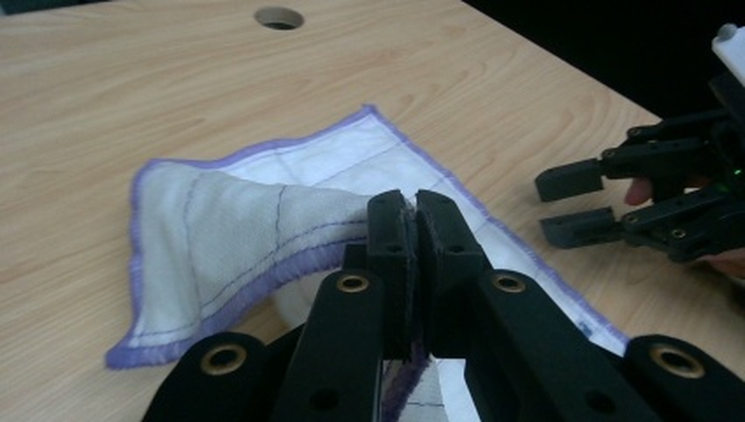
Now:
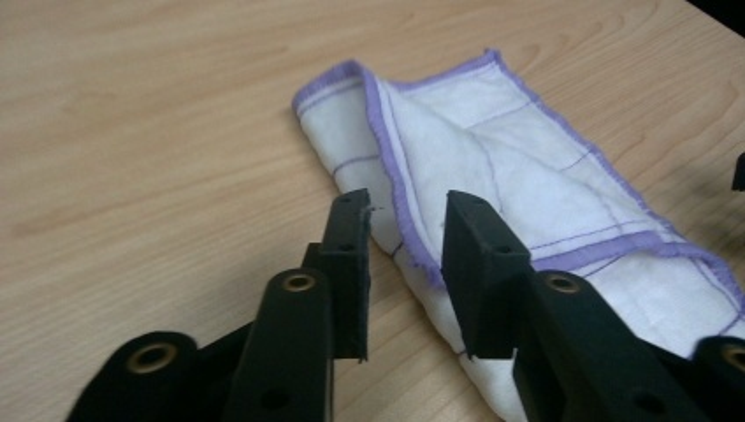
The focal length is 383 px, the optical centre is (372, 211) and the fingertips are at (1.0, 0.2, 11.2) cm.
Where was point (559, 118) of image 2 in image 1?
[422, 153]
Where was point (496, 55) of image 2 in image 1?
[372, 108]
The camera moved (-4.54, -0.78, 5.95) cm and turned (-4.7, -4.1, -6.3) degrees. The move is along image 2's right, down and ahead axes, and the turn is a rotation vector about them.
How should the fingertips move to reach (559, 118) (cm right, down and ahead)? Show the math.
Match in image 1: (422, 153)
Lens distortion: small
With the camera's turn undone = (422, 153) rotated by (4.7, 4.1, 6.3) degrees = (459, 127)
Shift in x = 459 − 559 = -100 px
Pixels from centre = 459 − 372 = 87 px
Depth = (focal length × move right − pixels from centre × move ahead) ÷ shift = (383 × (-4.54) − 87 × 5.95) ÷ (-100) = (-1738.82 − 517.65) ÷ (-100) = -2256.47 ÷ (-100) = 22.6 cm
Right of the camera = (x − centre x) × depth ÷ focal length = (559 − 372) × 22.6 ÷ 383 = 11.0 cm
Down from the camera = (y − centre y) × depth ÷ focal length = (118 − 211) × 22.6 ÷ 383 = -5.5 cm
Offset = (right, down, depth) − fingertips = (11.0, -5.5, 22.6) − (1.0, 0.2, 11.2) = (10.0, -5.7, 11.4) cm
Between the fingers? no
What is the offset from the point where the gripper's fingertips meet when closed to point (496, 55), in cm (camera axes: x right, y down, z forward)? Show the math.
Match in image 1: (372, 108)
Lens distortion: small
With the camera's turn undone = (372, 108) rotated by (4.7, 4.1, 6.3) degrees = (413, 75)
Shift in x = 413 − 496 = -83 px
Pixels from centre = 413 − 372 = 41 px
Depth = (focal length × move right − pixels from centre × move ahead) ÷ shift = (383 × (-4.54) − 41 × 5.95) ÷ (-83) = (-1738.82 − 243.95) ÷ (-83) = -1982.77 ÷ (-83) = 23.9 cm
Right of the camera = (x − centre x) × depth ÷ focal length = (496 − 372) × 23.9 ÷ 383 = 7.7 cm
Down from the camera = (y − centre y) × depth ÷ focal length = (55 − 211) × 23.9 ÷ 383 = -9.7 cm
Offset = (right, down, depth) − fingertips = (7.7, -9.7, 23.9) − (1.0, 0.2, 11.2) = (6.7, -9.9, 12.7) cm
Between the fingers? no
